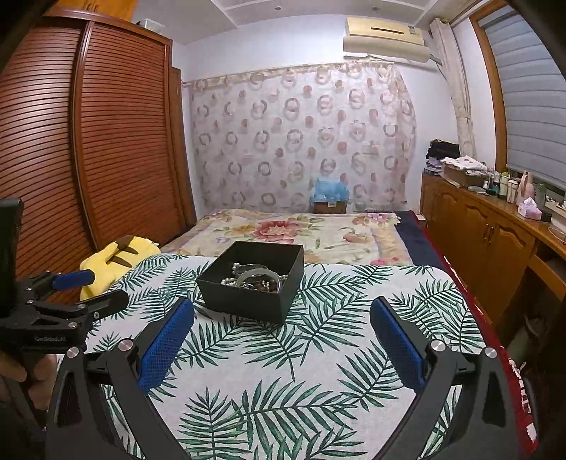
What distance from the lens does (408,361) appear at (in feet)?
0.211

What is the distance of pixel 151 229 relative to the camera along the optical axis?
1095mm

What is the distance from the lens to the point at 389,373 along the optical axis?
186 millimetres

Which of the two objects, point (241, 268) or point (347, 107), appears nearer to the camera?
point (241, 268)

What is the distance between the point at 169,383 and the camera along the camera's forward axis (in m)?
0.189

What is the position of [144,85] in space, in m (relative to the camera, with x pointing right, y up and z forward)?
(-0.795, 0.888, 0.833)

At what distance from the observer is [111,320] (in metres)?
0.278

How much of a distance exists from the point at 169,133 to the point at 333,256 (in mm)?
1243

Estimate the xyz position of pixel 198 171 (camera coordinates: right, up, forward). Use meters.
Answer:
(-0.926, 0.753, 2.232)

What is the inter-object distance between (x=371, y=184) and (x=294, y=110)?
1036mm

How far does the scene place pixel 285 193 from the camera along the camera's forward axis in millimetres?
2188

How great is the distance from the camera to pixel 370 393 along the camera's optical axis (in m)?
0.169

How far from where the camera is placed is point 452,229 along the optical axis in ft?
4.283

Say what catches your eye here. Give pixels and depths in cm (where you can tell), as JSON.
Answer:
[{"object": "wooden wardrobe", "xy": [88, 141]}, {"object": "jewelry", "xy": [253, 277], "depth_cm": 33.8}]

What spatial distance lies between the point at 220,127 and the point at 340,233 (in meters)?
1.679

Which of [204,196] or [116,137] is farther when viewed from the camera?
[204,196]

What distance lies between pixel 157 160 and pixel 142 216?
0.356m

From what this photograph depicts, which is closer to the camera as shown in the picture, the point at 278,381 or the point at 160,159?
the point at 278,381
